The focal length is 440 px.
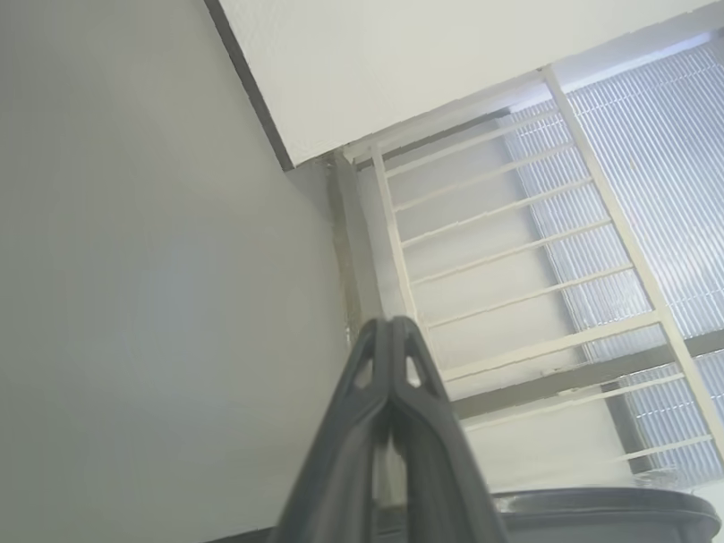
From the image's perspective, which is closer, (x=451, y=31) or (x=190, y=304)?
(x=190, y=304)

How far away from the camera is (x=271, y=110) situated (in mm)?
1378

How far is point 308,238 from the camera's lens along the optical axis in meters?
1.405

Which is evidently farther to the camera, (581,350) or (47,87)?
(581,350)

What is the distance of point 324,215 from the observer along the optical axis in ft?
5.224

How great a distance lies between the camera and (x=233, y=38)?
135.2cm

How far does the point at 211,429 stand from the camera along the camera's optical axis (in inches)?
30.88

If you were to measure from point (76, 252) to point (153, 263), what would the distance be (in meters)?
0.138

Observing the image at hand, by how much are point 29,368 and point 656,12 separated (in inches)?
61.60

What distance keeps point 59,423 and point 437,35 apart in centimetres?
124.9

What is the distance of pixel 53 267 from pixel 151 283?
0.164m

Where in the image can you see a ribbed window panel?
[722,207]

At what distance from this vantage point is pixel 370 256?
1.564 meters

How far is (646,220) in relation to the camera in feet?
4.253

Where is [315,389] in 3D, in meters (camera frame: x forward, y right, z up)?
(1.121, -0.114, -0.297)

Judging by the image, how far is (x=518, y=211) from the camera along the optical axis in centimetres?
144.4

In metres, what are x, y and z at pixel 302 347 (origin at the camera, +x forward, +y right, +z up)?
(1.139, -0.147, -0.195)

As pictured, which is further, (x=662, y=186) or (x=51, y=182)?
(x=662, y=186)
